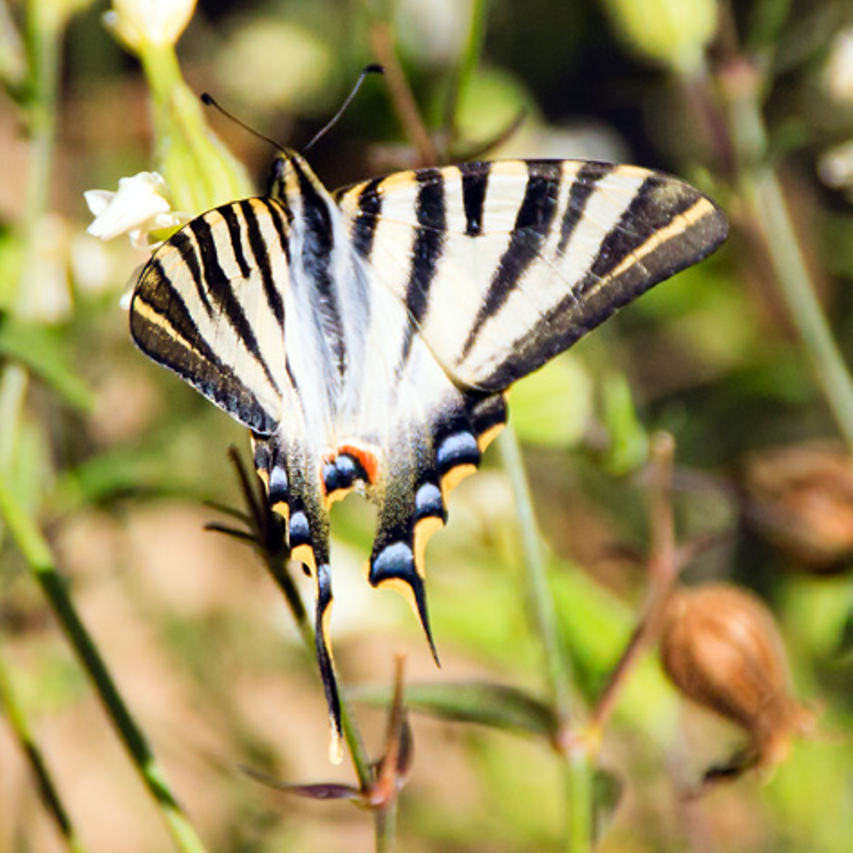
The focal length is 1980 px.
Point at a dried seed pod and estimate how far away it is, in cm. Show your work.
Pixel: (734, 665)
Opposite edges: (684, 590), (788, 750)
Apparent size = sqrt((788 - 684)**2 + (750 - 590)**2) = 191 px
True size ~ 1.8 cm
Distance from the camera = focal length * true size / apparent size = 1980 * 1.8 / 191 = 18.7 cm
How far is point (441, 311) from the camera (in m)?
0.16
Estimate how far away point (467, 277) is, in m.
0.16
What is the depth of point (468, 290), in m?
0.16
